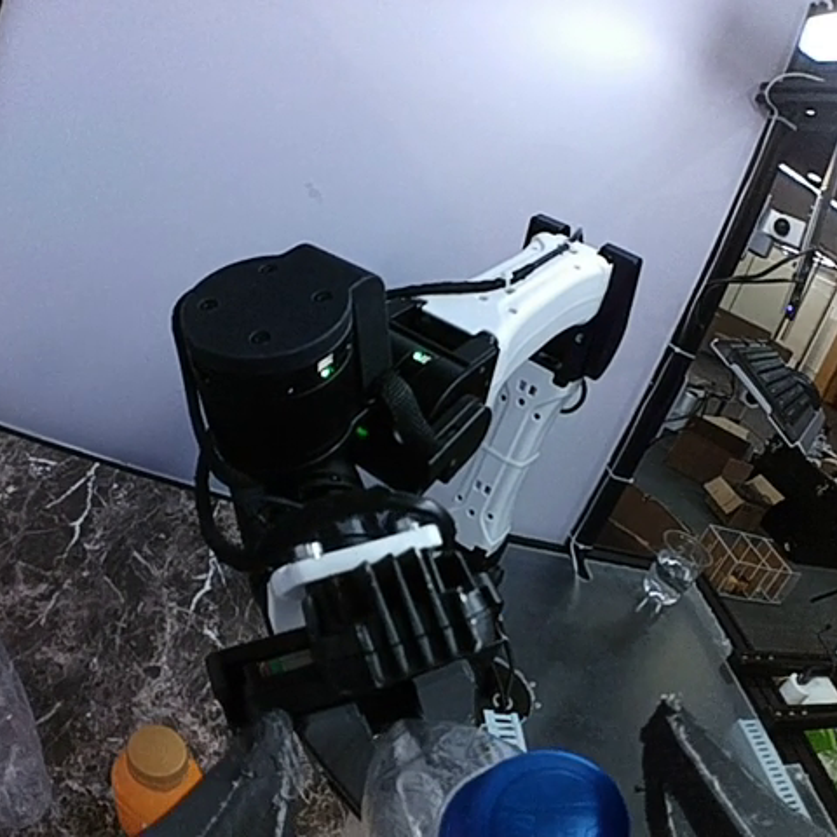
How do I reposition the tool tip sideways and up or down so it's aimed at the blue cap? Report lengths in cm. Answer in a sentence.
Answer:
Adjust 1.2 centimetres to the right and 0.3 centimetres down.
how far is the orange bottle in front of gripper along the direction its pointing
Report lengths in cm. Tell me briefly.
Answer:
Approximately 10.8 centimetres.
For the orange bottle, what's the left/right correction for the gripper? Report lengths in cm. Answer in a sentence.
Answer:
That's 18.5 centimetres to the left.
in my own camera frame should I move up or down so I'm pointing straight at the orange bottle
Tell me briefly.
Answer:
Down, toward the orange bottle.
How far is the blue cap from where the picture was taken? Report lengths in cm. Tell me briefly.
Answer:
Depth: 8.4 centimetres.
